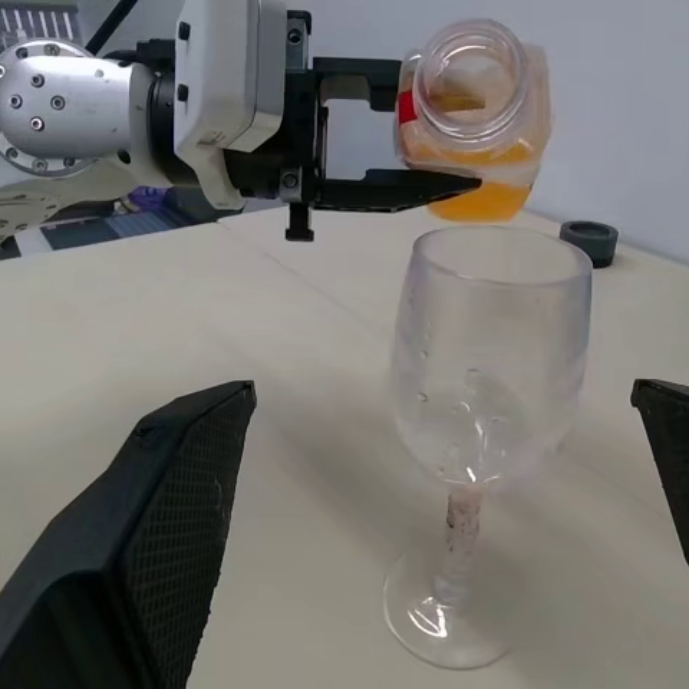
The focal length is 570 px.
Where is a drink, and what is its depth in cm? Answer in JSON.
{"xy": [488, 194], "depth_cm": 23.8}
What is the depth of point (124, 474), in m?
0.067
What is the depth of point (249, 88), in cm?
17.2
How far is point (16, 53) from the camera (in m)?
0.222
